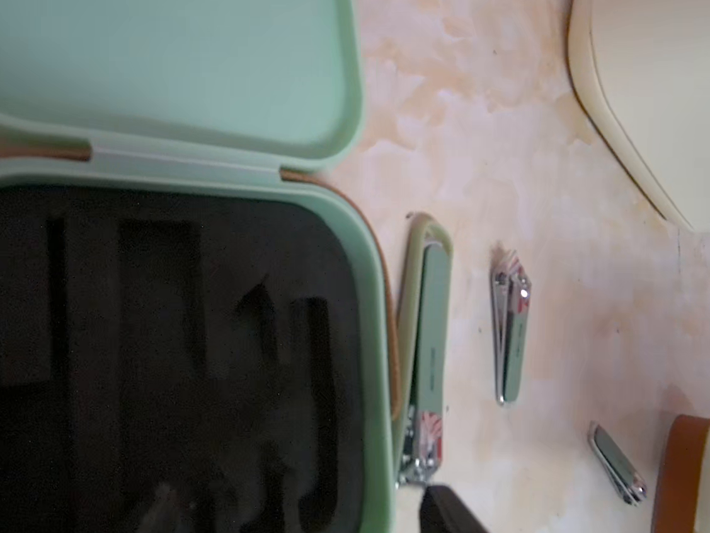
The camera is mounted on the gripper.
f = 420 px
<question>I'm trying to tell which is farther from the camera, the mint green case seen at (381, 354) or point (511, 304).</question>
<answer>point (511, 304)</answer>
<question>I'm trying to tell which is farther from the camera, point (58, 207) or point (224, 187).</question>
<answer>point (224, 187)</answer>
<question>I'm trying to tell which is farther from the camera, point (537, 491) or point (448, 163).</question>
<answer>point (537, 491)</answer>
<question>I'm trying to tell which is farther from the camera, point (94, 234) or point (458, 301).</question>
<answer>point (458, 301)</answer>
